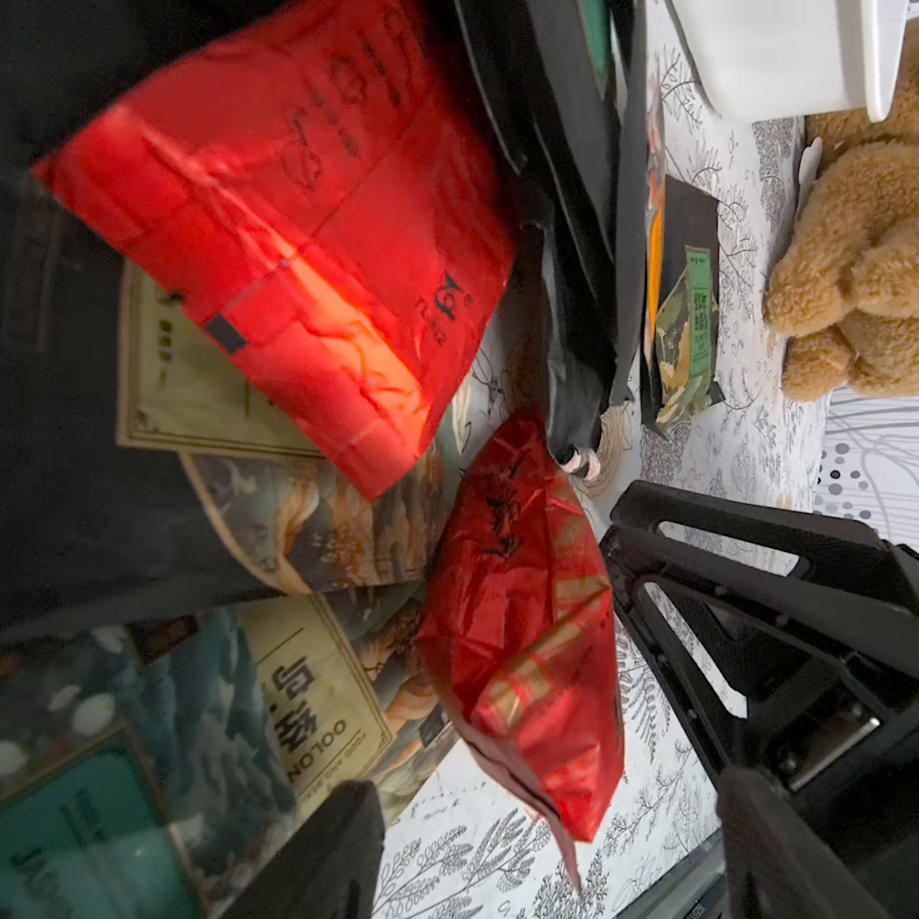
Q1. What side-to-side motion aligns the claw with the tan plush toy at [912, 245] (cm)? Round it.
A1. right by 21 centimeters

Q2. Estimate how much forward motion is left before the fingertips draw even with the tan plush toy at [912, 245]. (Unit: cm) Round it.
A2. 28 centimeters

